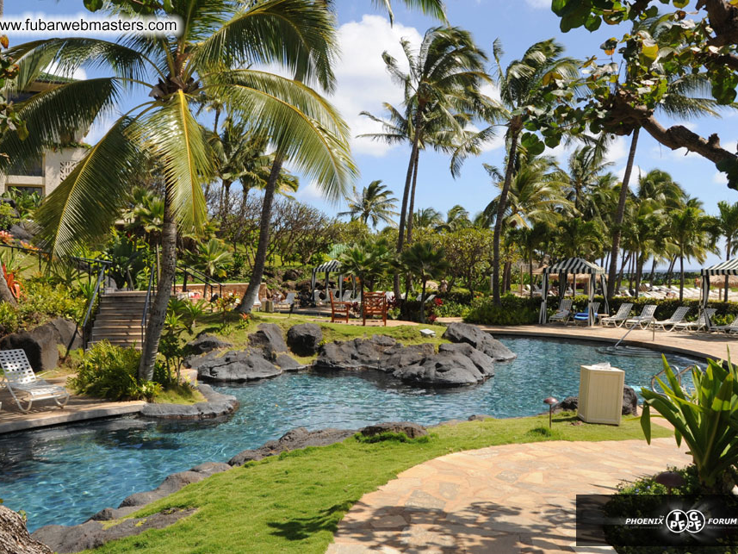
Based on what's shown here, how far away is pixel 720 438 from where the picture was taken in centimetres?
405

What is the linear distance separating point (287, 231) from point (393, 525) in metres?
34.7

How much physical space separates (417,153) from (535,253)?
15813 millimetres

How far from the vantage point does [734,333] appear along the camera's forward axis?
22.2 m

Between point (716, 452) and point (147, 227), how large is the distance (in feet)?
67.9

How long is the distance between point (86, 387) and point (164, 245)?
128 inches

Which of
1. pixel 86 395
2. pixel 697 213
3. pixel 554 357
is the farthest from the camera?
pixel 697 213

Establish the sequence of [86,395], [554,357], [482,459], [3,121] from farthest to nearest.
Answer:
1. [554,357]
2. [86,395]
3. [482,459]
4. [3,121]

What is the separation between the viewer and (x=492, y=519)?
178 inches

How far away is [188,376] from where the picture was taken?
40.3 feet

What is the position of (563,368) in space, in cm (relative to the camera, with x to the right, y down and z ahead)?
(599, 281, 1659)

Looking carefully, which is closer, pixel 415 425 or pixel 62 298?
pixel 415 425

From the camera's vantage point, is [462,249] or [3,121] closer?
[3,121]

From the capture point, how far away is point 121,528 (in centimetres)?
498

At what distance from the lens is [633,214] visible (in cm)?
3873

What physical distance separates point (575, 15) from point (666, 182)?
52868mm

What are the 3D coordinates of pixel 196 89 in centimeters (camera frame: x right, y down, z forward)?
(-319, -347, 995)

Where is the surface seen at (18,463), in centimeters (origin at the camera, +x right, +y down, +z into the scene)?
(-513, 272, 785)

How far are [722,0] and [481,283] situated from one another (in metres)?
40.9

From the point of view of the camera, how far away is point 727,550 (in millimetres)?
3484

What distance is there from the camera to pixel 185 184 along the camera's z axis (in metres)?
7.65

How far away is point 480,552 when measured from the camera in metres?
3.88

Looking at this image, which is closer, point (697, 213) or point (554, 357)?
point (554, 357)
